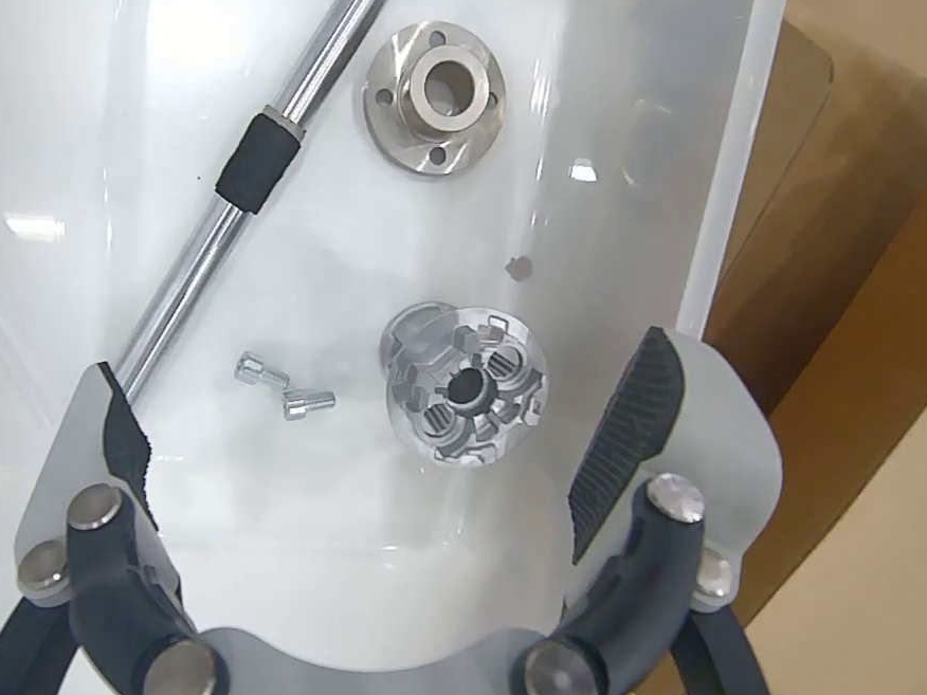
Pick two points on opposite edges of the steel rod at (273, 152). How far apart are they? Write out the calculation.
True span ≈ 1.9 cm
Edges: (244, 135), (289, 162)
Span in pixels = √((289 - 244)² + (162 - 135)²) = 52 px
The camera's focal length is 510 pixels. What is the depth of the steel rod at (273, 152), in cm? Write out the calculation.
Depth = focal length · true span / span in pixels = 510 · 1.9 / 52 = 18.6 cm
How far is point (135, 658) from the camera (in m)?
0.06
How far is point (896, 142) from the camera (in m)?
0.20
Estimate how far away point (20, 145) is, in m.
0.19
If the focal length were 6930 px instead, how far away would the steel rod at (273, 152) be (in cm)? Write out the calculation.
Depth = focal length · true span / span in pixels = 6930 · 1.9 / 52 = 253.2 cm
